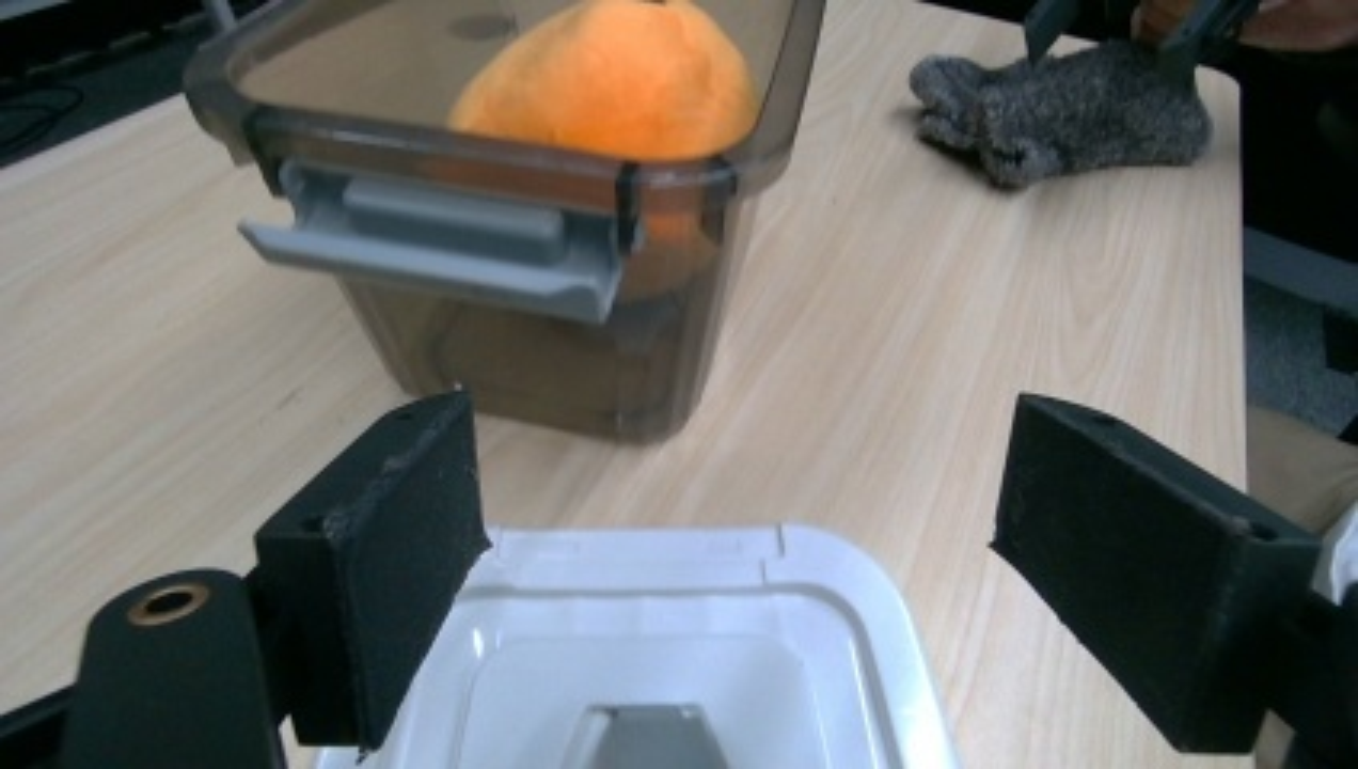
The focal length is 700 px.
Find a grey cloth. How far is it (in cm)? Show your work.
Position in the image: (1071, 113)
Edges: (921, 128), (1201, 102)
Size in pixels = √((1201 - 921)² + (128 - 102)²) = 281 px
Actual size ≈ 16.4 cm
Depth = focal length × actual size / size in pixels = 700 × 16.4 / 281 = 40.9 cm
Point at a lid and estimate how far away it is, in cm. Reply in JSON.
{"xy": [677, 648], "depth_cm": 20.2}
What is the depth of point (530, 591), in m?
0.214
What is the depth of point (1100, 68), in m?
0.385
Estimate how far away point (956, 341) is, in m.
0.313
